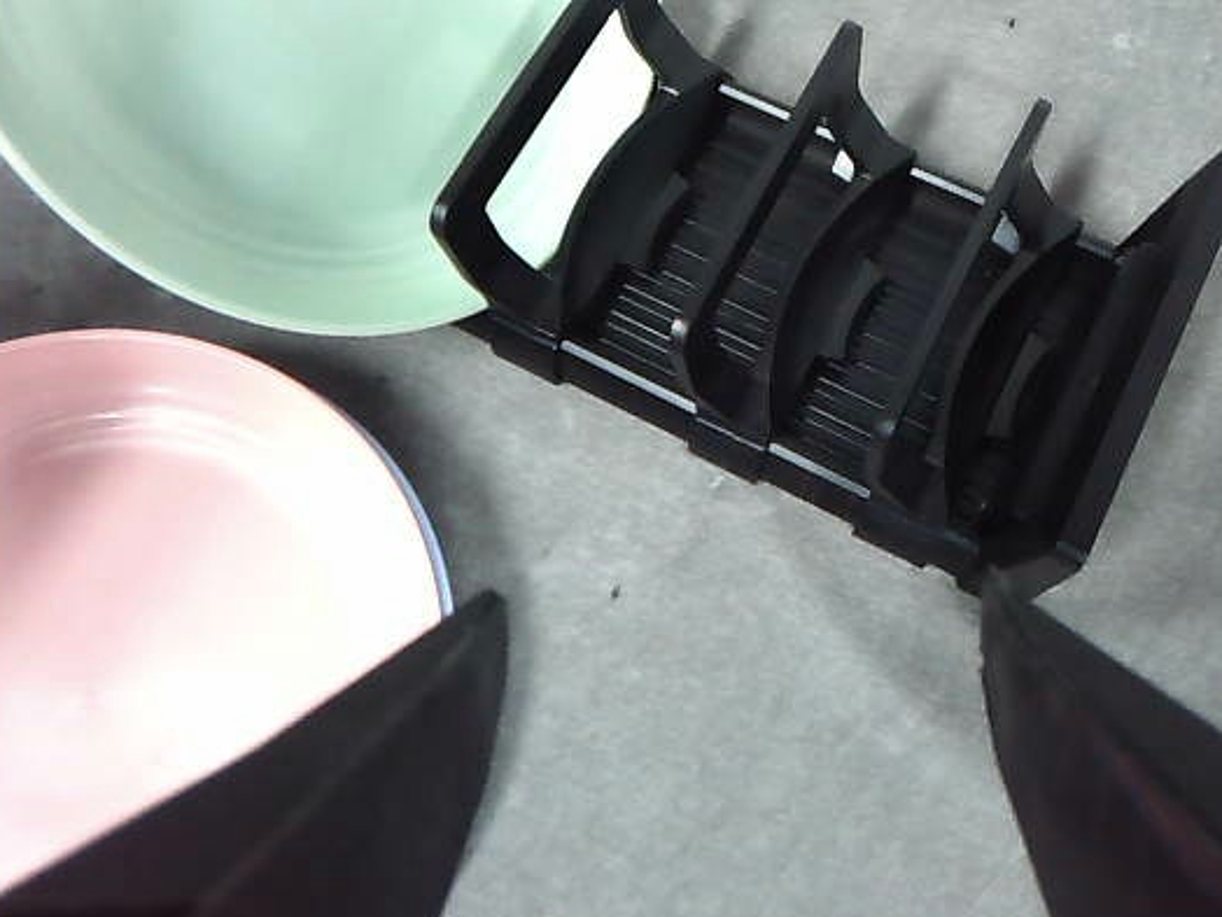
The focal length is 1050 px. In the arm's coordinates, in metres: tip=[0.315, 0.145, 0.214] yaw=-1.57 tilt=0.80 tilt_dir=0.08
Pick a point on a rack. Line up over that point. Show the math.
Rack: at (838, 313)
Going straight down, the gripper lands at: (786, 755)
Gap right in the image: about 0.017 m
Gap up in the image: about 0.125 m
Image right, in the arm's axes = (cos(yaw), sin(yaw)) = (cos(-1.57), sin(-1.57)) = (0.001, -1.000)
Image up, in the arm's axes = (-sin(yaw), cos(yaw)) = (1.000, 0.001)
Move = gap right * image right + gap up * image up = 0.017 * (0.001, -1.000) + 0.125 * (1.000, 0.001) = (0.125, -0.017) m
Target = tip + move = (0.315, 0.145) + (0.125, -0.017) = (0.440, 0.128) m
Length of the move = sqrt(0.125^2 + (-0.017)^2) = 0.126 m
Lined up before the move (within 0.02 m)? 0.126 >= 0.02, so no
